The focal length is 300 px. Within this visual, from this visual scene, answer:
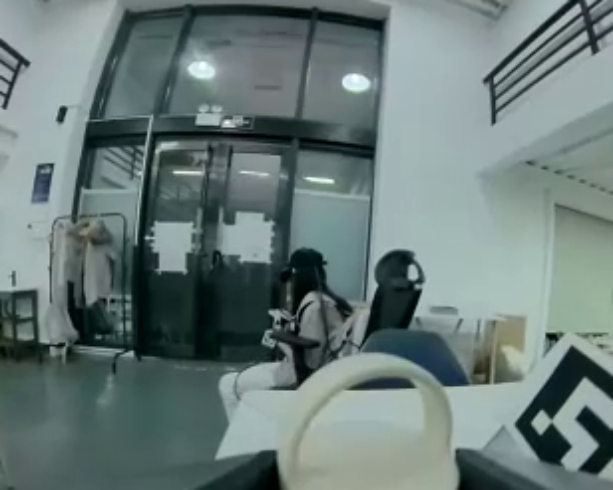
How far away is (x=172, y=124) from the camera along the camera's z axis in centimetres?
332.7

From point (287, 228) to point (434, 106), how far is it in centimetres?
216.9

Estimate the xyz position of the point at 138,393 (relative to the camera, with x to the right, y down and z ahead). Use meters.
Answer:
(-1.439, 1.145, 2.196)

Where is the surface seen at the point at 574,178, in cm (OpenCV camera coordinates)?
(340.1, -105.8, 300.5)

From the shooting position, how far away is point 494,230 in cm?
300.1

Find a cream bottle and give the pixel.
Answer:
(371, 483)

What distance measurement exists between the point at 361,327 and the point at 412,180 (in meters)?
2.326

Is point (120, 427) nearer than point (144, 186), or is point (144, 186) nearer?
point (120, 427)

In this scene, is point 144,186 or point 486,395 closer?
point 486,395

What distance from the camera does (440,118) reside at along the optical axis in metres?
3.161

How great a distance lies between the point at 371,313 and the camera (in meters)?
1.206

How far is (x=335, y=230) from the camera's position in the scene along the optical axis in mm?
3293

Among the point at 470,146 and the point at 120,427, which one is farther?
the point at 470,146

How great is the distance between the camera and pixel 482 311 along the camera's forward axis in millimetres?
2879

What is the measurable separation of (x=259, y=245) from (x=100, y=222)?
1684 millimetres

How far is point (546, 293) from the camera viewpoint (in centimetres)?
286.7

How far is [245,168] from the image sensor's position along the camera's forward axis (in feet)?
11.002

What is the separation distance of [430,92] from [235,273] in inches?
117.71
